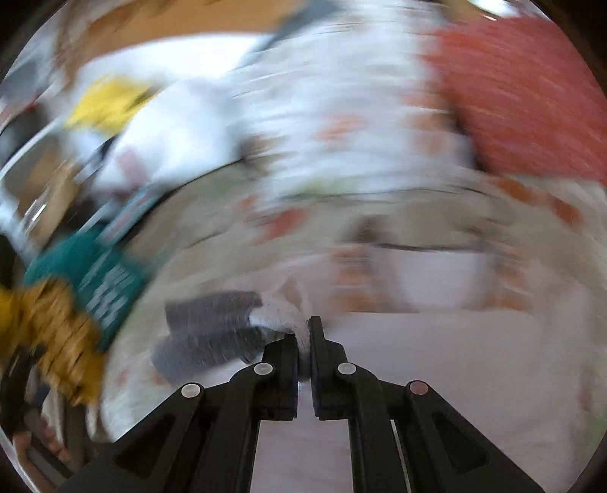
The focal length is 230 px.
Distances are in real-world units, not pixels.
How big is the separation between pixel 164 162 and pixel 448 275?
0.689m

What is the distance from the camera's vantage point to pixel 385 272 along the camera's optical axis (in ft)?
0.912

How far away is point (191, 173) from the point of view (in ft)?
1.926

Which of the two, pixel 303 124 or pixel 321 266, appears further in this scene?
pixel 303 124

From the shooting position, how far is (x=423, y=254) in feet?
0.883

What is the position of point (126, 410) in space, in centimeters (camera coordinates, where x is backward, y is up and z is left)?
(-23.3, -23.7, 27.4)

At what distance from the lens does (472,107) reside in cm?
27.4

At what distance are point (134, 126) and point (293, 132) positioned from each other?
45.4cm

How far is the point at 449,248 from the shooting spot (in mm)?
255

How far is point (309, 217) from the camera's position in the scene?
402 mm

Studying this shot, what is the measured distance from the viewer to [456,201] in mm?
297

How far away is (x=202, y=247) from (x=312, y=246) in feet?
0.793

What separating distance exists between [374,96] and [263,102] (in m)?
0.228

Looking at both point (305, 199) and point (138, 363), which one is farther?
point (305, 199)

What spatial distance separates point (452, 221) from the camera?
28.0 centimetres

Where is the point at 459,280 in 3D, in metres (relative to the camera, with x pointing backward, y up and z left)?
(-0.220, -0.022, -0.183)

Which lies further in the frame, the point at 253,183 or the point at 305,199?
the point at 253,183

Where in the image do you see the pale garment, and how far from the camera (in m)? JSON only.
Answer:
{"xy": [436, 379], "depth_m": 0.167}
